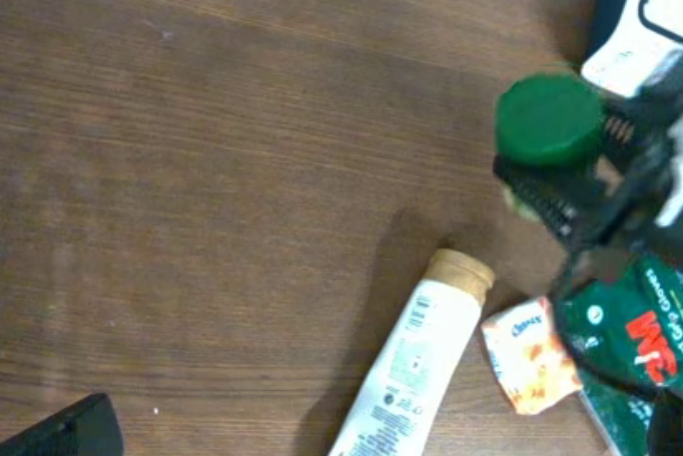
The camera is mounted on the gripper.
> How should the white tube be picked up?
Grip it gently across its narrow width, without squeezing hard enough to push out the contents.
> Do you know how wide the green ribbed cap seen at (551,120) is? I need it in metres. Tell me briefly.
0.066 m or so.
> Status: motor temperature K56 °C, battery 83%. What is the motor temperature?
K56 °C
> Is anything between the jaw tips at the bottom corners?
The jaws are wide open and don't appear to be gripping anything.
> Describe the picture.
A wooden surface holds a white tube, a small orange and white packet and a green gloves package, with a green round-topped item by a black mechanical part at the upper right.
